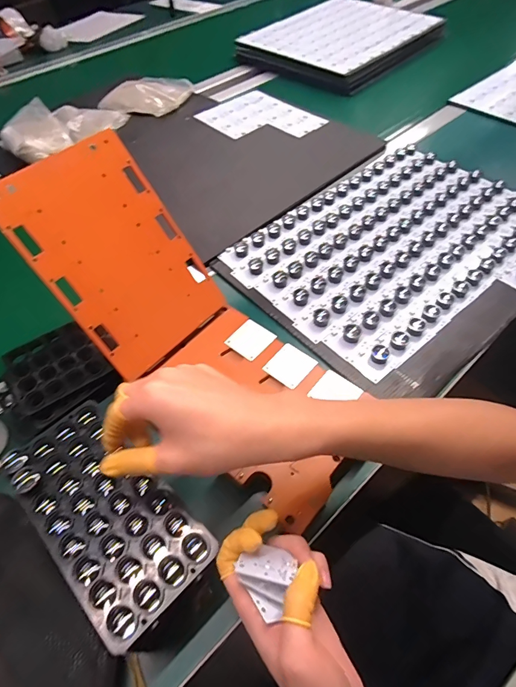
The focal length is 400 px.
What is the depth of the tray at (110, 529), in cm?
33.8
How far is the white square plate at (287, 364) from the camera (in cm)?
45.7
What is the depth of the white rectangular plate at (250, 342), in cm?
48.1
